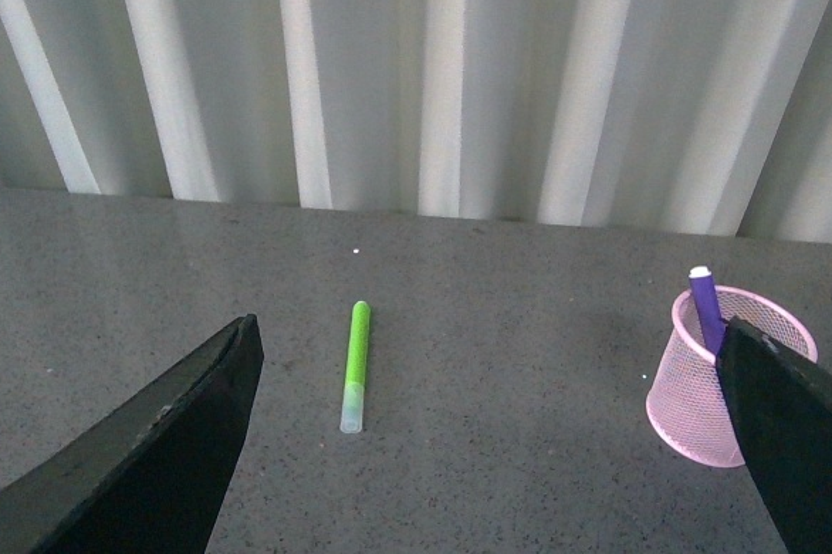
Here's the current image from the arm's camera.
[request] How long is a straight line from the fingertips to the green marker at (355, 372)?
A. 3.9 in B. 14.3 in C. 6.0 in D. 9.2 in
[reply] B. 14.3 in
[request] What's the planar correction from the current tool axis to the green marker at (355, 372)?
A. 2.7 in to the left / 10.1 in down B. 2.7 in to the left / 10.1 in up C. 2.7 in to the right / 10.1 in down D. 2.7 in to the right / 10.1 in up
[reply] A. 2.7 in to the left / 10.1 in down
